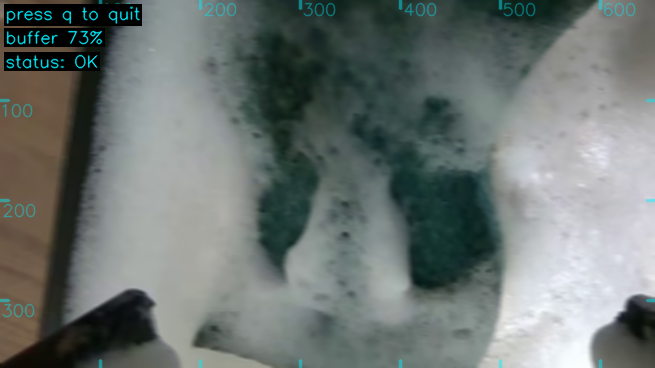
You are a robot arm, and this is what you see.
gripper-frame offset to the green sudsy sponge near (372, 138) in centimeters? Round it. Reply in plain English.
You'd move 0 cm left, 1 cm up and 4 cm forward.

